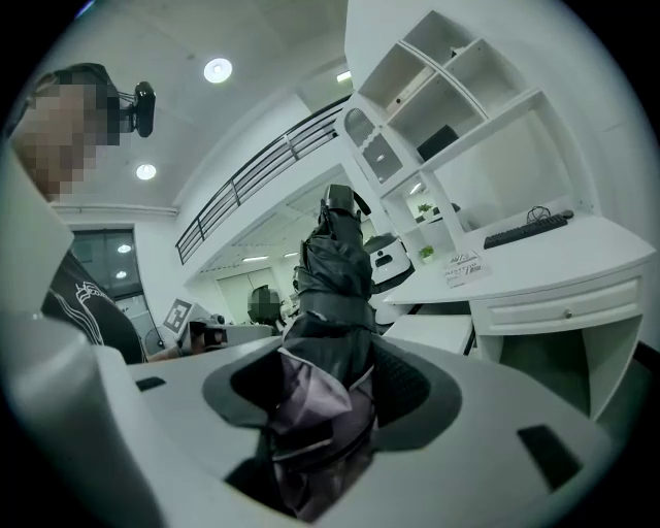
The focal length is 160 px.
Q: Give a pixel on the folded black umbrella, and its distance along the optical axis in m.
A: (333, 273), 0.10 meters
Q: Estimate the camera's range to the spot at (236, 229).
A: From where the picture was taken, the spot at (236, 229) is about 2.79 meters away.
